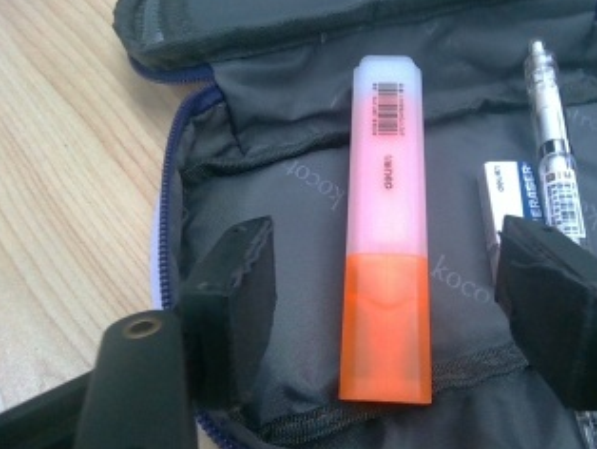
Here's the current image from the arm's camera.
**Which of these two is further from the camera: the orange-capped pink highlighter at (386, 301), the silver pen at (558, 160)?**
The silver pen

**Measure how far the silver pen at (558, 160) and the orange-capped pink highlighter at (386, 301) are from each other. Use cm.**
8.1 centimeters

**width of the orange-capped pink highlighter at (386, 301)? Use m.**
0.022 meters

